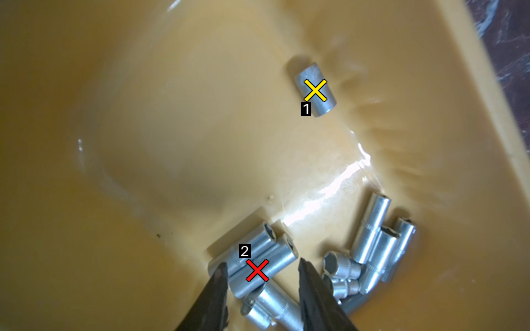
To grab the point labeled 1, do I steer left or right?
I'd say right.
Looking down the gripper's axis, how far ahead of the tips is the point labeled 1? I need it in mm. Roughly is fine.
About 42 mm.
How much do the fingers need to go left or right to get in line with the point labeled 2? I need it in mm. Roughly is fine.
4 mm left or so.
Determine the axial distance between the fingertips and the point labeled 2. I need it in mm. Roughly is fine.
About 15 mm.
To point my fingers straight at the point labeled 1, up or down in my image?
Up, as the camera sees it.
